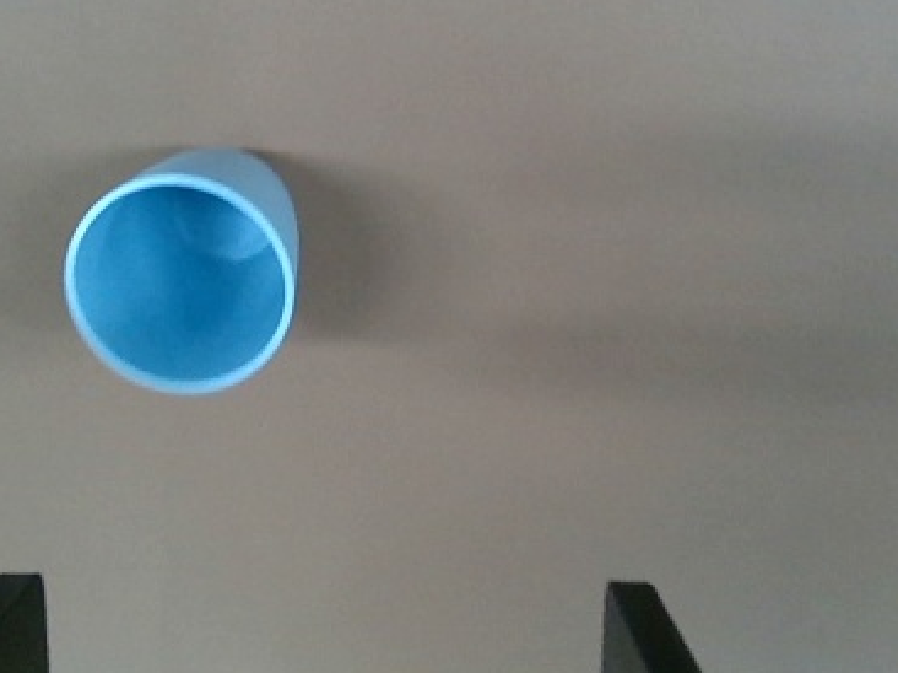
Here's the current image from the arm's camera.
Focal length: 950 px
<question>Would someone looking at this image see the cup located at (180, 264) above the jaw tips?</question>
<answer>yep</answer>
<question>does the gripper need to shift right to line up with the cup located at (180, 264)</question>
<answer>nope</answer>
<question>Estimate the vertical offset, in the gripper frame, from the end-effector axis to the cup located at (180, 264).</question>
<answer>up 27 millimetres</answer>
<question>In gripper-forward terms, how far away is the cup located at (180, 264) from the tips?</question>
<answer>about 254 millimetres</answer>
